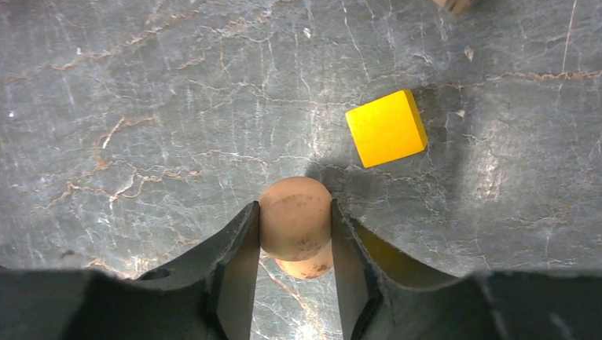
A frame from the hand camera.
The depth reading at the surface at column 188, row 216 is 22.2 cm.
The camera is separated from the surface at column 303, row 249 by 14.0 cm.
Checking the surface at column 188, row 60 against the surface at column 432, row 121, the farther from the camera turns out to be the surface at column 188, row 60.
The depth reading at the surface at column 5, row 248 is 33.2 cm.
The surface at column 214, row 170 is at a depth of 20.5 cm.
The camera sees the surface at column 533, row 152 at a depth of 13.8 cm.
